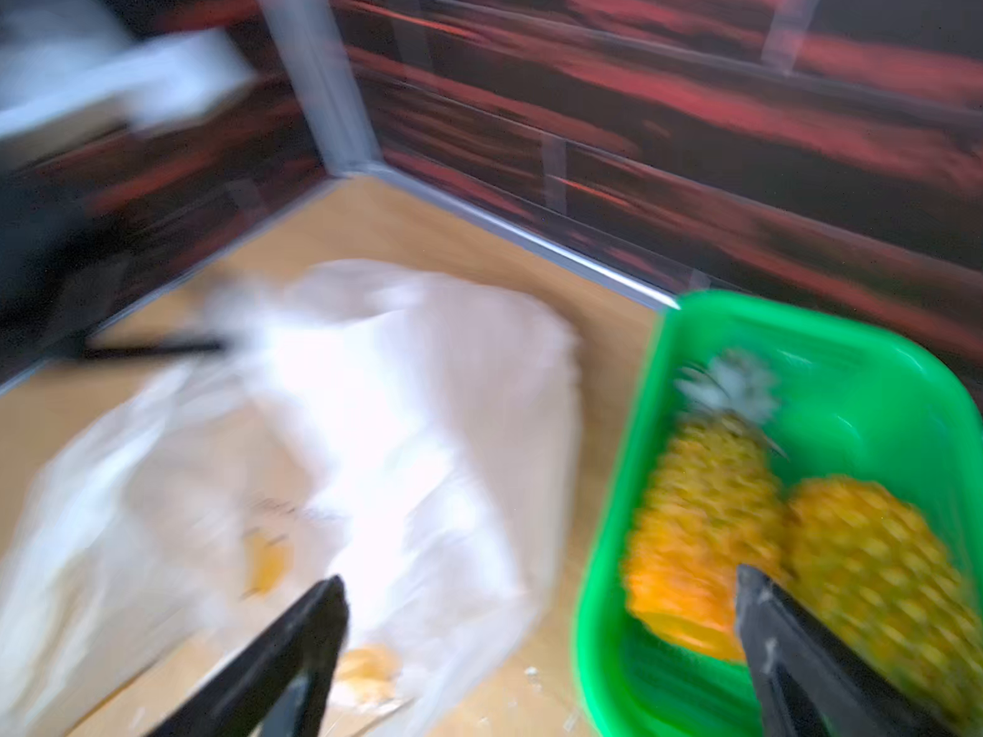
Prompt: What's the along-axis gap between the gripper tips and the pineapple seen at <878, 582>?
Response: Approx. 11.5 cm.

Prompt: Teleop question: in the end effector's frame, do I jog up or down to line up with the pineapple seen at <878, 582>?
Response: Shift down.

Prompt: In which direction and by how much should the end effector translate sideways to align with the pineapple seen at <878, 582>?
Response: Roughly 21.6 cm right.

